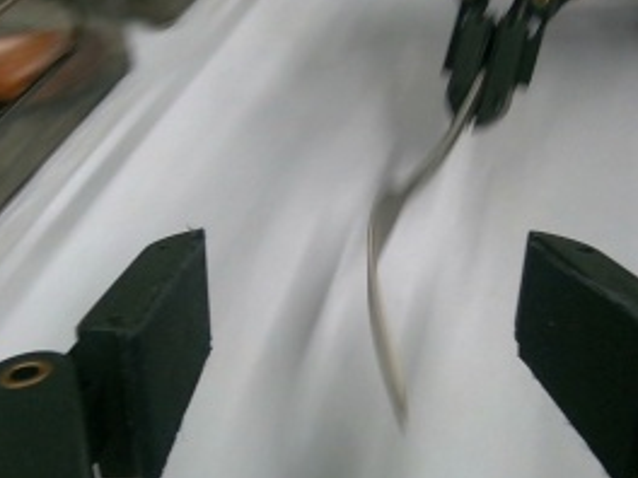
**Question:** Can you tell if the point at <354, 261> is more than 300 millimeters away from the camera? Return a boolean.
**Answer:** false

**Question:** distance from camera to the point at <124, 114>? Answer in a sentence.
**Answer:** That's 233 millimeters.

**Question:** what depth is the point at <90, 377> at
Tell me briefly.
**Answer:** 69 millimeters or so.

**Question:** Which is closer: the point at <479, 177>, the point at <373, 447>? Tell me briefly.
**Answer:** Looks like the point at <373, 447>.

**Question:** Could you estimate how far the point at <271, 329> is from the camera? Tell me briefly.
**Answer:** Somewhere near 178 millimeters.

**Question:** How far apart, point to point, are the point at <354, 261> and the point at <479, 177>? Tell me briefly.
**Answer:** roughly 73 millimeters

**Question:** how far away is the point at <317, 288> from the camera in this shot
Tell me briefly.
**Answer:** Roughly 189 millimeters from the viewpoint.

